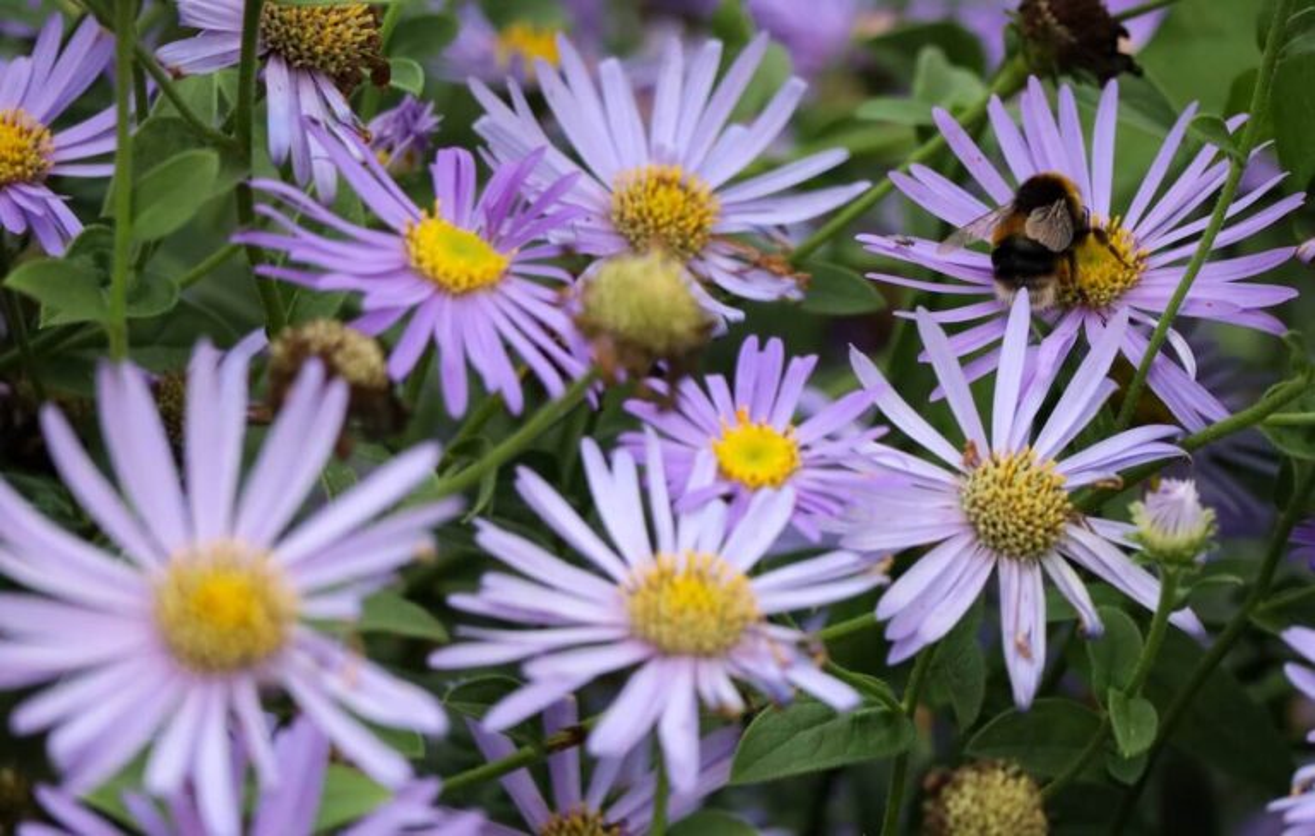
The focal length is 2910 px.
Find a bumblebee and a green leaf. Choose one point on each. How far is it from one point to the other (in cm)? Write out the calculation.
Bumblebee: at (1035, 238), depth: about 35.7 cm
Green leaf: at (815, 740), depth: about 32.8 cm
Offset across the image: about 6.5 cm
Depth offset = 35.7 - 32.8 = 2.9 cm
Distance = sqrt(offset across the image^2 + depth offset^2) = sqrt(6.5^2 + 2.9^2) = 7.1 cm
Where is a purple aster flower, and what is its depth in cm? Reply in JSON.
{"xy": [649, 609], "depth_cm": 30.4}
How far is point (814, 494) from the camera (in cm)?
33.1
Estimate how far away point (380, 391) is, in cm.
30.1
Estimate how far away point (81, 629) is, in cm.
27.2
